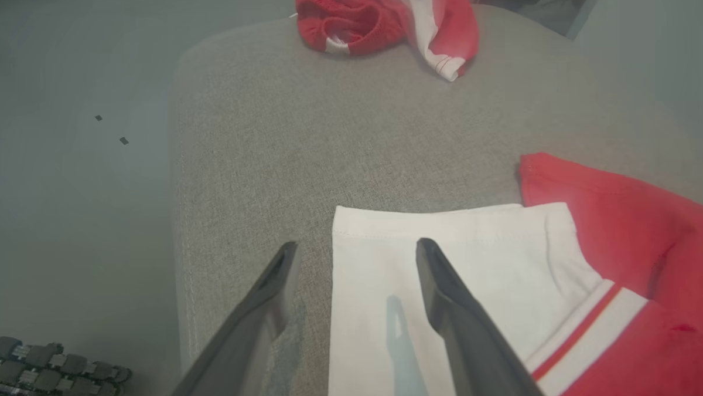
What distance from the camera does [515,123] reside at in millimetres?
228

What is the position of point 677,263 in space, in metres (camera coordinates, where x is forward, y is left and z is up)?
(0.137, -0.168, -0.033)

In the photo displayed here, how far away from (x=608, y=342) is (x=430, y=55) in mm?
251

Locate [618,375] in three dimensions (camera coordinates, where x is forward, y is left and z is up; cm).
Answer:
(10.2, -10.5, -6.9)

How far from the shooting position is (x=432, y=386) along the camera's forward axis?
0.121 meters

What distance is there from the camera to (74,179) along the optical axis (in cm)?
62.7

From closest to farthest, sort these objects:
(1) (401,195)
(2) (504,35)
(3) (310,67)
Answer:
(1) (401,195), (3) (310,67), (2) (504,35)

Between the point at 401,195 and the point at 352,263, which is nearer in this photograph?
the point at 352,263

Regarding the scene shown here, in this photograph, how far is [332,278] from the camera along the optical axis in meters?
0.159

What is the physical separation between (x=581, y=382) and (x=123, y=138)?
0.915 m

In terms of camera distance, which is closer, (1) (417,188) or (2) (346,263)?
(2) (346,263)

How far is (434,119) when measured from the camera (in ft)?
0.757

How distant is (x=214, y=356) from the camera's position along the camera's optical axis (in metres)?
0.062

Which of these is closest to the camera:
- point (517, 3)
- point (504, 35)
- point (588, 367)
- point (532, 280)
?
point (588, 367)

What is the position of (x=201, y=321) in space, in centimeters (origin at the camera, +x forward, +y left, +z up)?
(16.1, 8.7, -7.1)

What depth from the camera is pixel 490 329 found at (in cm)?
6.6

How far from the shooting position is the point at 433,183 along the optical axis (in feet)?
0.624

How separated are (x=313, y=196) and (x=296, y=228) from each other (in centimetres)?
2.6

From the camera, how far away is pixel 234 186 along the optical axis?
0.212m

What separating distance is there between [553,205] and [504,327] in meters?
0.074

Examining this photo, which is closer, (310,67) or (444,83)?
(444,83)

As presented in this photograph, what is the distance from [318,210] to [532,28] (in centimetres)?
37.4

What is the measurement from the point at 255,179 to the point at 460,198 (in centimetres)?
14.1
